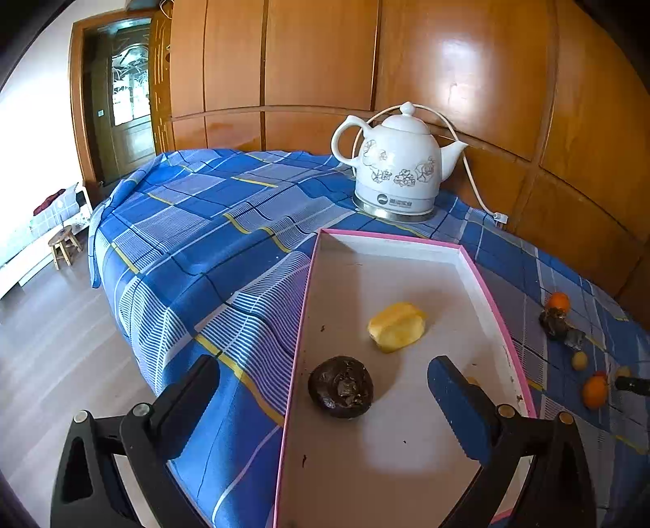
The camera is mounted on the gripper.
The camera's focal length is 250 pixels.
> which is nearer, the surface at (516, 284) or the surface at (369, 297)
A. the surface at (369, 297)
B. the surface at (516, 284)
A
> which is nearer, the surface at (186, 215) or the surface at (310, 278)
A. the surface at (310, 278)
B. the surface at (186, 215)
A
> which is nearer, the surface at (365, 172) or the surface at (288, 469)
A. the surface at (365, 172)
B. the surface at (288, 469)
B
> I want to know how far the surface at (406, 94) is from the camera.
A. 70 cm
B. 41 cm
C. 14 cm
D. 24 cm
B
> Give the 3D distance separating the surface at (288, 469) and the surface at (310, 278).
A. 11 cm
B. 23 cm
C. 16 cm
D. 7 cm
C
